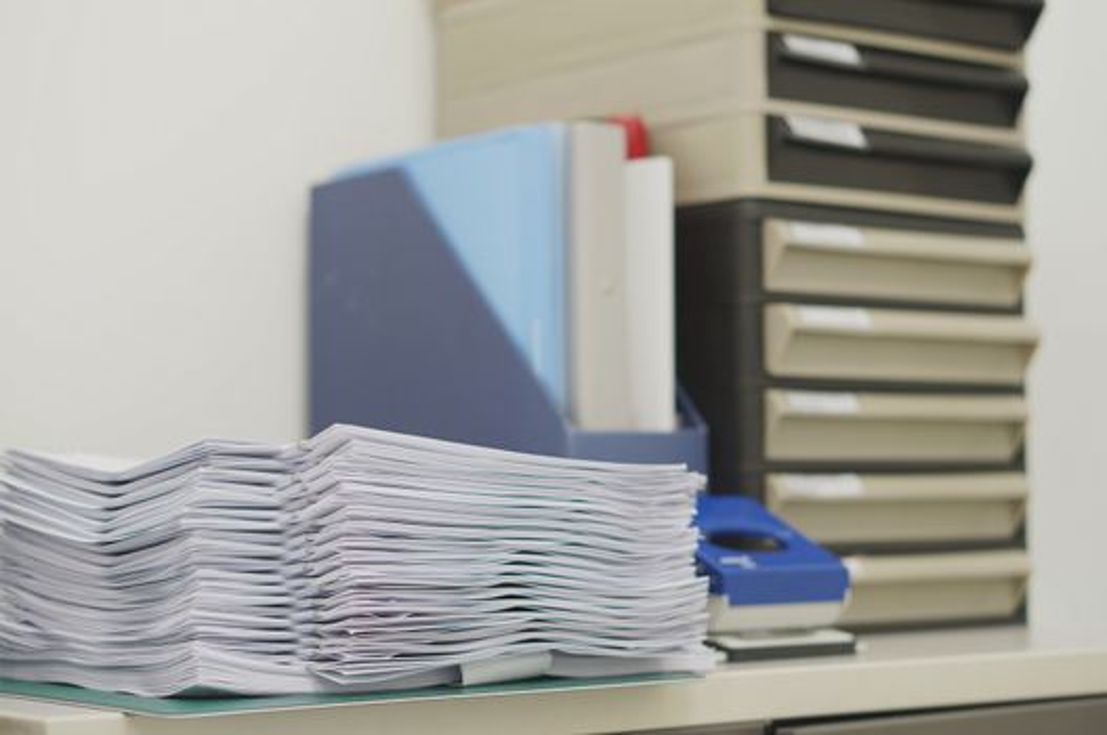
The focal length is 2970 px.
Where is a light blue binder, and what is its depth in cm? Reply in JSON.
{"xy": [505, 229], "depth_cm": 192.6}
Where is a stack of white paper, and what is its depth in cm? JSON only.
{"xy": [494, 561], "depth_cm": 158.2}
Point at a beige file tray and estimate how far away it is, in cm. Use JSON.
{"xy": [761, 87], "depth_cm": 198.0}
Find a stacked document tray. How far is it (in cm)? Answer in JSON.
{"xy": [868, 393], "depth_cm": 203.1}
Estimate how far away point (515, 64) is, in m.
2.122
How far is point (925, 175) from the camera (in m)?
2.072
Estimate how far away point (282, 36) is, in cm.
209.2
